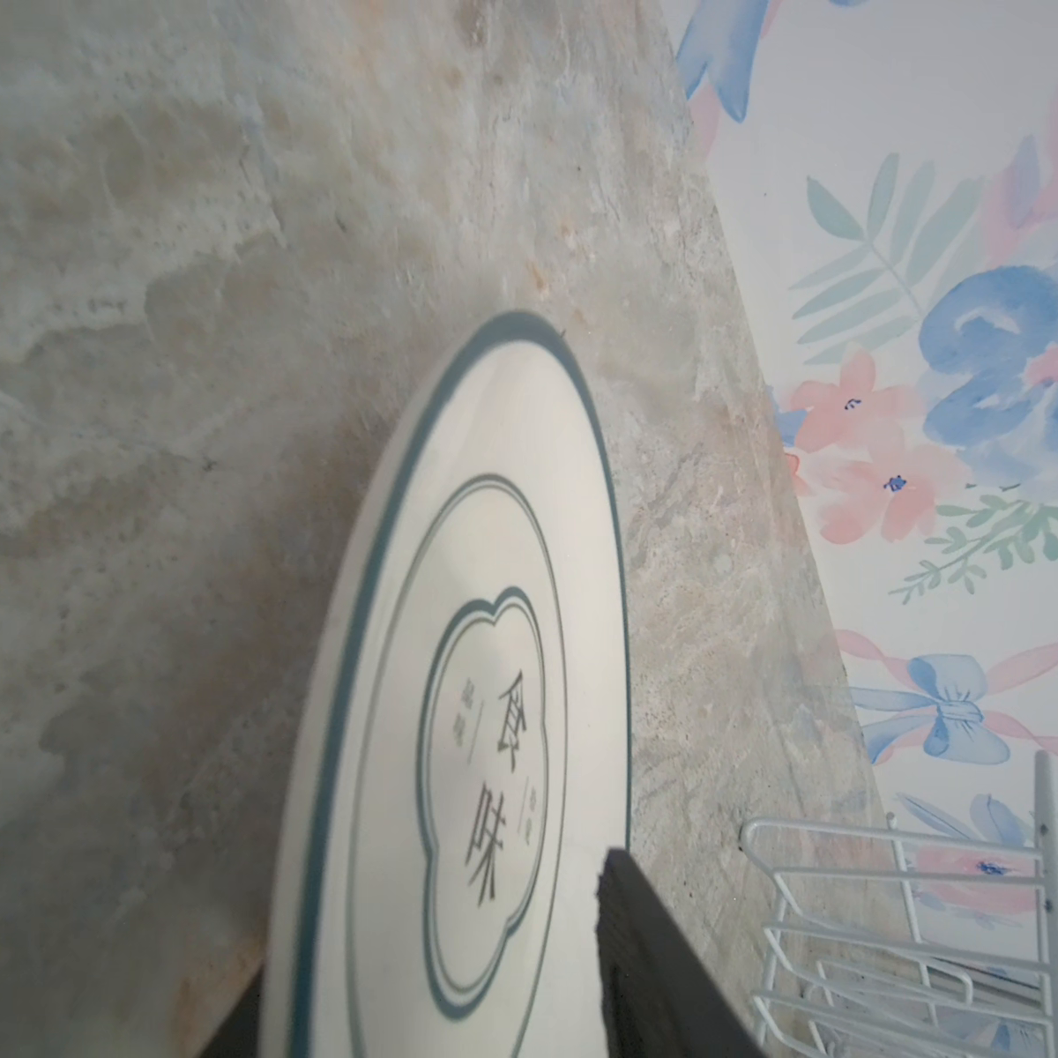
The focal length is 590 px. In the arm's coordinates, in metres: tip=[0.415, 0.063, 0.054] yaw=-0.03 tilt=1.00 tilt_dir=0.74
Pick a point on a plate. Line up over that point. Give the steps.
Plate: at (440, 967)
Going straight down, the gripper lands at: (325, 832)
Offset right in the picture ≈ 0.014 m
Offset up in the picture ≈ -0.023 m
Picture right, in the arm's axes = (cos(yaw), sin(yaw)) = (cos(-0.03), sin(-0.03)) = (1.000, -0.030)
Picture up, in the arm's axes = (-sin(yaw), cos(yaw)) = (0.030, 1.000)
Move = offset right × picture right + offset up × picture up = 0.014 × (1.000, -0.030) + (-0.023) × (0.030, 1.000) = (0.013, -0.023) m
New position = tip + move = (0.415, 0.063) + (0.013, -0.023) = (0.428, 0.040) m
Length of the move = √(0.013² + (-0.023)²) = 0.026 m
Lined up to begin with (within 0.02 m)? 0.026 ≥ 0.02, so no
